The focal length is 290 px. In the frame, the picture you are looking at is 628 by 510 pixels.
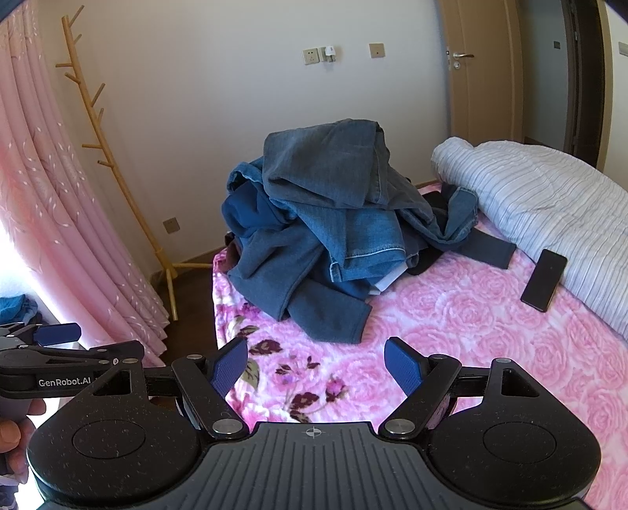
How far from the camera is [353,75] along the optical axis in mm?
1318

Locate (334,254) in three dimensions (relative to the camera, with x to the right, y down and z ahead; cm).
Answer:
(3.2, -2.8, 52.3)

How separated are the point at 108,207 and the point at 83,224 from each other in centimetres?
46.5

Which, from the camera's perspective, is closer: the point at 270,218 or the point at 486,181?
the point at 270,218

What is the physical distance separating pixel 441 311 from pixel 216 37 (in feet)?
4.895

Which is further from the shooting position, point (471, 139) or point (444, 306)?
point (471, 139)

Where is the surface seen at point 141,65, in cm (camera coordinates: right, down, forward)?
(-85.7, -100.3, 96.6)

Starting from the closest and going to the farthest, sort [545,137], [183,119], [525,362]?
[525,362]
[183,119]
[545,137]

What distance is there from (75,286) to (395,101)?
178.8cm

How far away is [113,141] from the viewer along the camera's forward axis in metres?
1.135

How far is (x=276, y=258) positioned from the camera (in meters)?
0.574

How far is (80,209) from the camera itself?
2.576 ft

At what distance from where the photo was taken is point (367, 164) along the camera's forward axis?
20.61 inches

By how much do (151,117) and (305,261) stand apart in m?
1.252

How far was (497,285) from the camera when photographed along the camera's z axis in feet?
1.933

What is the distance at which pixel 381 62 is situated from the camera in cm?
130.3

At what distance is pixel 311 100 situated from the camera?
1361 mm

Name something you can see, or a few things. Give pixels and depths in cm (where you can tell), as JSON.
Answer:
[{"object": "pink curtain", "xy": [51, 220]}, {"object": "bare wooden coat stand", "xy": [114, 165], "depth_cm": 102.5}]
